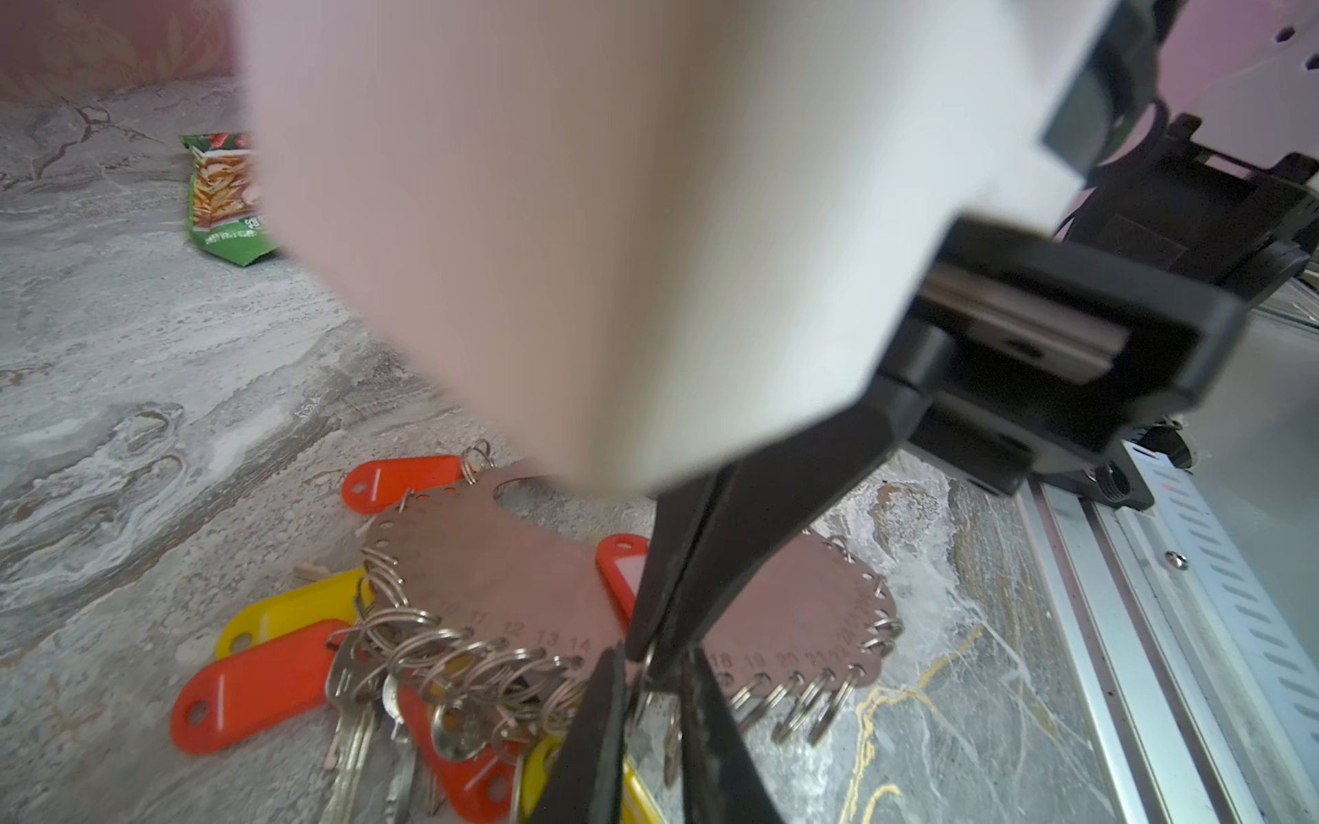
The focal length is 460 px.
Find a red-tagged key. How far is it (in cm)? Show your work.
Location: (258, 688)
Endpoints: (245, 649), (277, 723)
Span in the image = sqrt((277 - 245)^2 + (723 - 649)^2) = 81 px
Actual span: about 2.3 cm
Distance from the camera = focal length * actual span / span in the image = 460 * 2.3 / 81 = 13.1 cm
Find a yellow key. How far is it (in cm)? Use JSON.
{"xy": [318, 602], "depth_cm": 15.4}
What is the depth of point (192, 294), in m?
0.24
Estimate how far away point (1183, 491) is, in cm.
29.2
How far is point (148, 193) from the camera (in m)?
0.29
